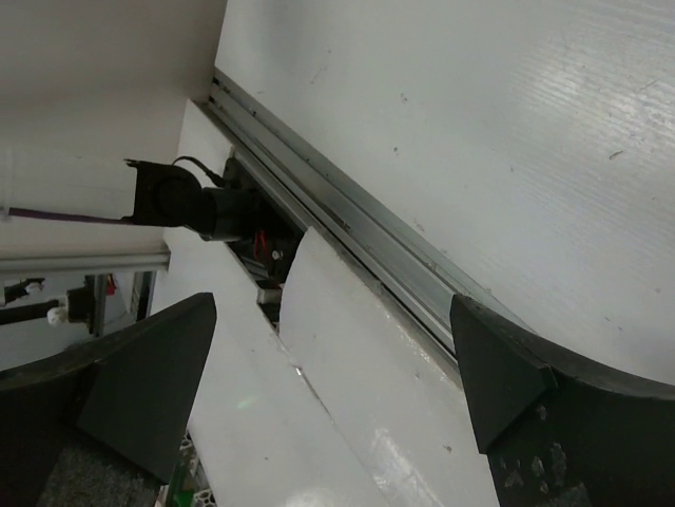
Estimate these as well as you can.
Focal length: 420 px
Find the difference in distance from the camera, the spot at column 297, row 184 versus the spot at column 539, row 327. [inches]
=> 8.6 in
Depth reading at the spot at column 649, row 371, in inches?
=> 8.2 in
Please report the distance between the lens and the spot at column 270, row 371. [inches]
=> 19.9 in
